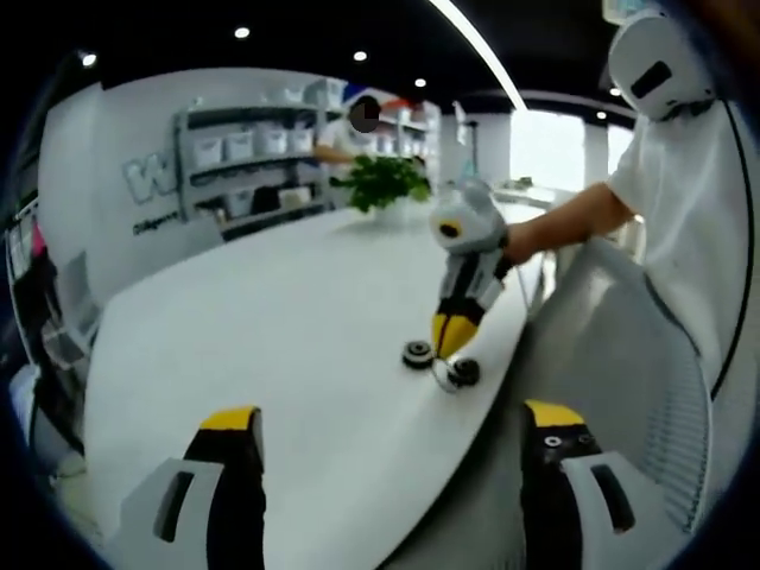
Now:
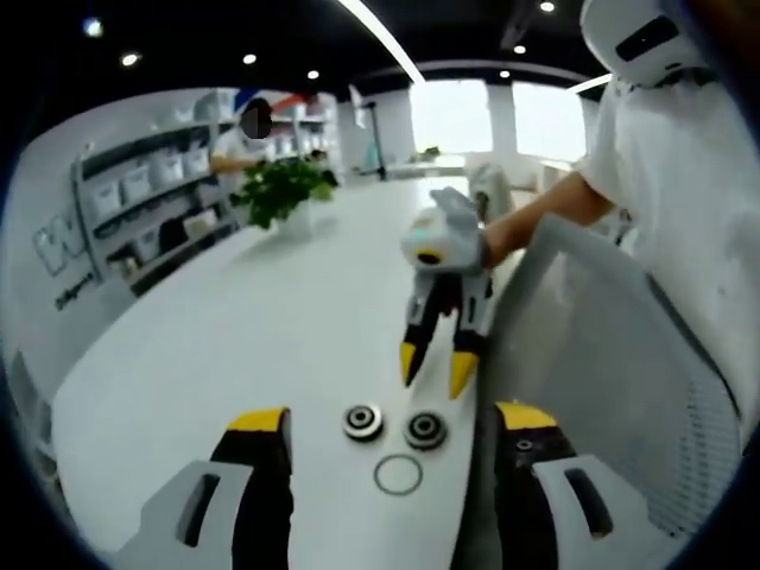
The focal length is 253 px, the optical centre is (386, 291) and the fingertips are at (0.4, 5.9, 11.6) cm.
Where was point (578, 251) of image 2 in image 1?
[606, 265]
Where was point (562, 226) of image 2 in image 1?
[599, 243]
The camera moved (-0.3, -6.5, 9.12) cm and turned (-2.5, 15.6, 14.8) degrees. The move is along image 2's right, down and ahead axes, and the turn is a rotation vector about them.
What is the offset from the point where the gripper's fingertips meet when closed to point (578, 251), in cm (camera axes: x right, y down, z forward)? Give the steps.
In image 1: (606, 265)
Lens distortion: too large to triangulate
Depth: about 19.4 cm
Right of the camera: about 18.8 cm
Down from the camera: about -3.9 cm
Offset = (right, down, depth) - fingertips = (18.8, -3.9, 19.4) - (0.4, 5.9, 11.6) = (18.4, -9.8, 7.8) cm
Would closing now pinch that exact spot? no
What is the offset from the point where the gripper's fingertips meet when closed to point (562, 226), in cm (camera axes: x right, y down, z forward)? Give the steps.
In image 1: (599, 243)
Lens distortion: too large to triangulate
Depth: about 21.8 cm
Right of the camera: about 18.8 cm
Down from the camera: about -7.0 cm
Offset = (right, down, depth) - fingertips = (18.8, -7.0, 21.8) - (0.4, 5.9, 11.6) = (18.4, -12.9, 10.2) cm
Would closing now pinch that exact spot? no
